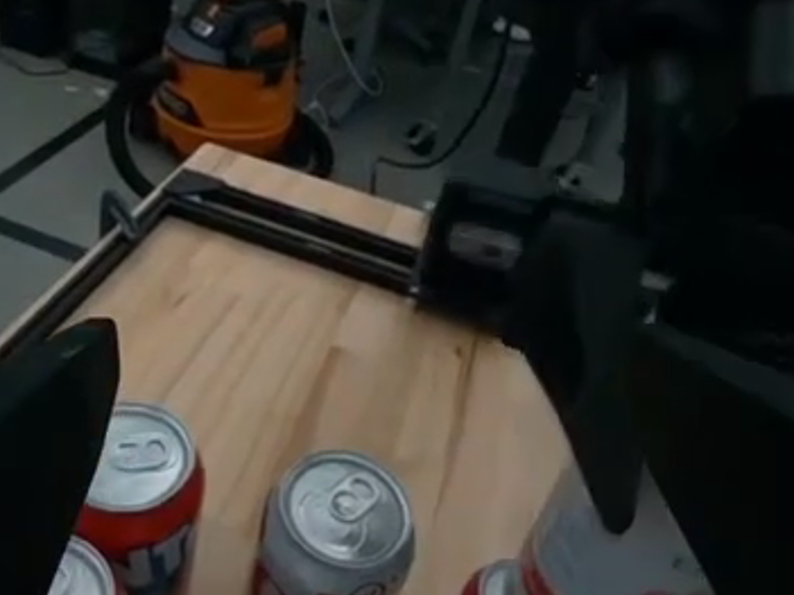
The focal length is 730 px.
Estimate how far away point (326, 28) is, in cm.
352.5
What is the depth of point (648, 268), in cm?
21.2
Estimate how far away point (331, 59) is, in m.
3.354
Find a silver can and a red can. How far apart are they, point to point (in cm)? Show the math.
Silver can: pixel (338, 532), depth ~ 28.4 cm
Red can: pixel (148, 487), depth ~ 28.6 cm
Difference in the image plane ~ 7.6 cm
Depth difference = 28.6 - 28.4 = 0.2 cm
Straight-line distance = sqrt(difference in the image plane**2 + depth difference**2) = sqrt(7.6**2 + 0.2**2) = 7.6 cm
